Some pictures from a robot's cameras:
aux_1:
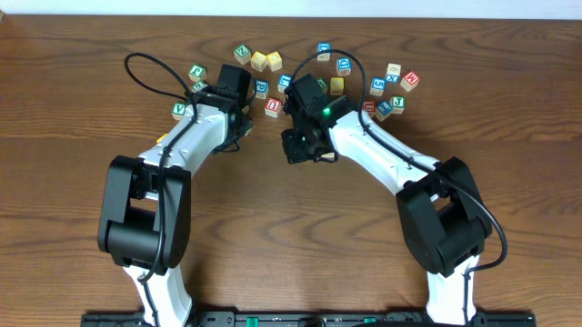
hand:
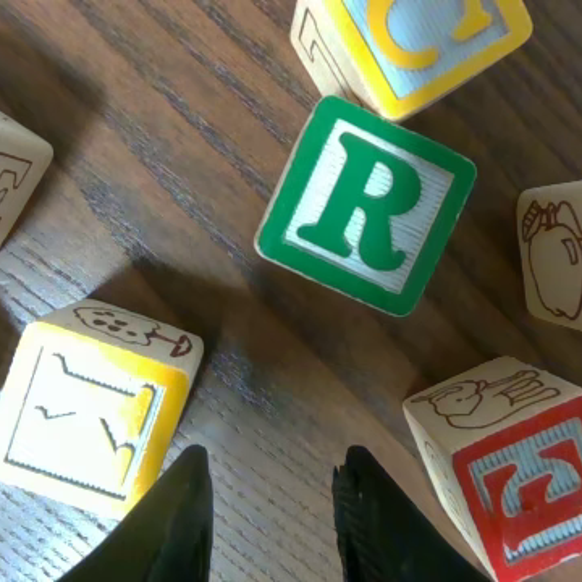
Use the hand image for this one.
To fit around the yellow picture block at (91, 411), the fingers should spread 3.0cm.
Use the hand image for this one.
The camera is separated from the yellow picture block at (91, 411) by 9.1cm.
